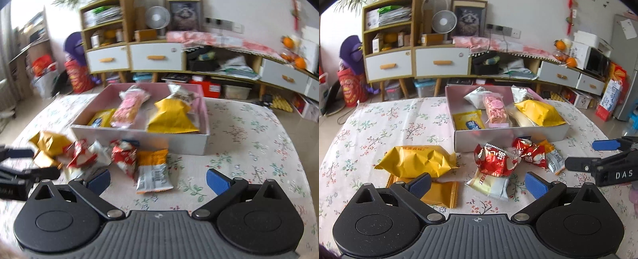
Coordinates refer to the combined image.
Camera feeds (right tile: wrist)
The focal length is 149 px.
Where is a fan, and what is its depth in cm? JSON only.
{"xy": [443, 22], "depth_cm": 78.9}
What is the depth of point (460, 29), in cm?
95.6
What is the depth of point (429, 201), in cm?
17.4
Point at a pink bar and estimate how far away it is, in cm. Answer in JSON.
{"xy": [495, 109], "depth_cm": 29.7}
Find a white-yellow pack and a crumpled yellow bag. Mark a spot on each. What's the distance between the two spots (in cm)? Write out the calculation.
White-yellow pack: pixel (490, 185), depth ≈ 19.6 cm
Crumpled yellow bag: pixel (415, 161), depth ≈ 18.0 cm
Offset across the image ≈ 10.5 cm
Depth offset = 19.6 − 18.0 = 1.6 cm
Straight-line distance = √(offset across the image² + depth offset²) = √(10.5² + 1.6²) = 10.6 cm
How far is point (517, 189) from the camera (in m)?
0.205
